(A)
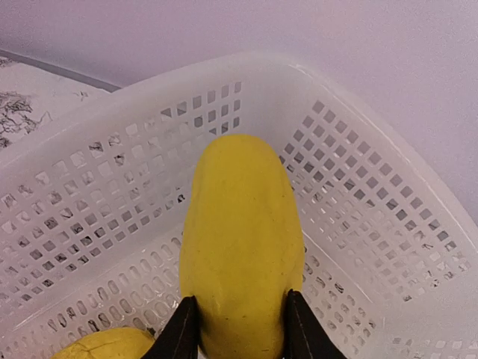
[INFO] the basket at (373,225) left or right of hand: Right
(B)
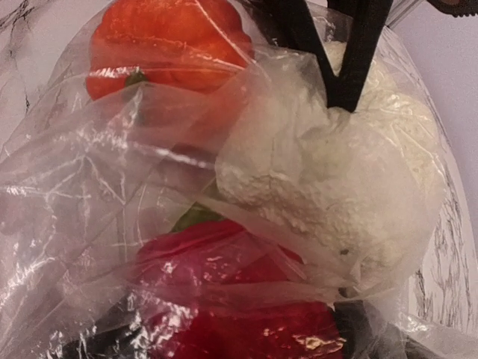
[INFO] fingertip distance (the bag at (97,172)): 3.3 inches
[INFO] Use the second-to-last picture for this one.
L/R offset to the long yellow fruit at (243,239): Right by 0.1 inches
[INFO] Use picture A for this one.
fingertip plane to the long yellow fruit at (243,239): 0.3 inches
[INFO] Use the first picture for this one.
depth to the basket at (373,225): 6.6 inches
